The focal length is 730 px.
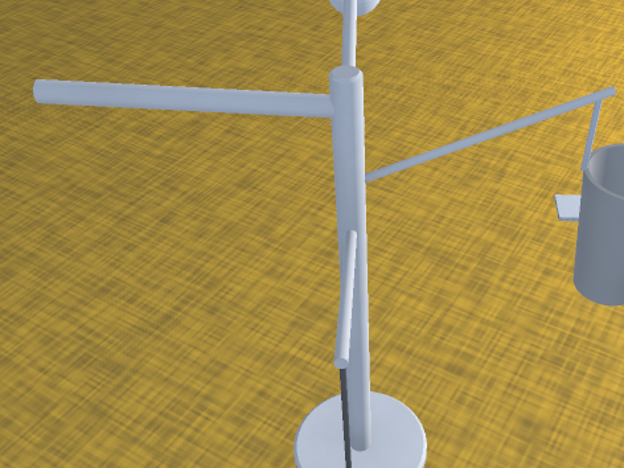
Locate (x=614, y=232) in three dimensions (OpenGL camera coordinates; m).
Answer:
(0.189, 0.001, -0.439)

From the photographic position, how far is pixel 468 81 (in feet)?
3.876

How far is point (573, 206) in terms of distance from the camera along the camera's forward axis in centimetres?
90.3

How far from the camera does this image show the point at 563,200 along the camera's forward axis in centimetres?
91.5

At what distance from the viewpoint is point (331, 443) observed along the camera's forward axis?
0.651 m

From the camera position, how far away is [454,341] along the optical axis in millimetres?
751

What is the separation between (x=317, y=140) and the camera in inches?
42.03

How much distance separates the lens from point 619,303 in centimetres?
48.1

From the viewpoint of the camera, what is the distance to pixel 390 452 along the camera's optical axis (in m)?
0.638
